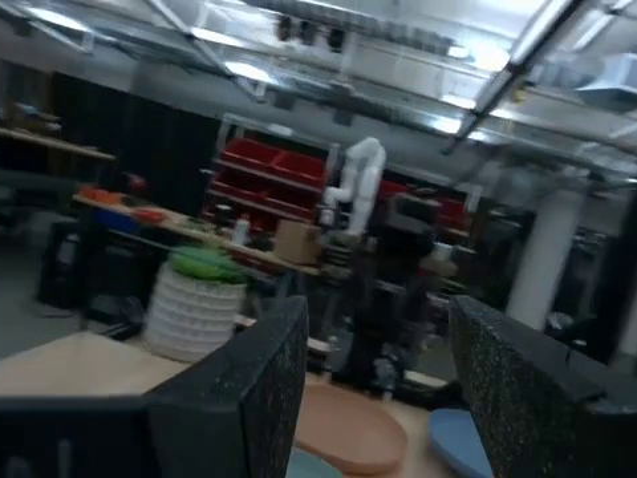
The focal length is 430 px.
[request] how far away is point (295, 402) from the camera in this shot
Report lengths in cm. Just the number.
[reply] 9.2
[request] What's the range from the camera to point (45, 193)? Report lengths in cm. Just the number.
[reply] 362.2
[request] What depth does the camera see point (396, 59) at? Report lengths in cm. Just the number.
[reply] 407.6
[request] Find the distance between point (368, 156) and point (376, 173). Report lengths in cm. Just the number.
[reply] 12.2
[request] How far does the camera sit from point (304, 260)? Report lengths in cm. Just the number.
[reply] 269.5
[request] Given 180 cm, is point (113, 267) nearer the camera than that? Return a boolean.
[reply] False
